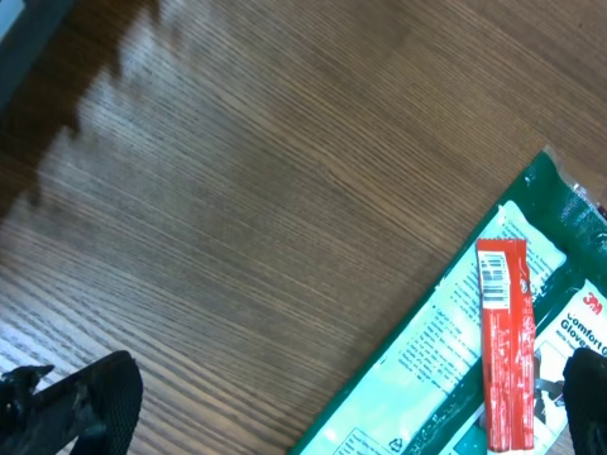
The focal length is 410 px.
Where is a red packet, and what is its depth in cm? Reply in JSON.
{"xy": [507, 314], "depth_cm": 22.8}
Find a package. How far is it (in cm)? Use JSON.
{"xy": [406, 410], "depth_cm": 23.2}
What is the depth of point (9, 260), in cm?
20.0
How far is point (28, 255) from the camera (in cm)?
20.1
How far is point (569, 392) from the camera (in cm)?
8.9
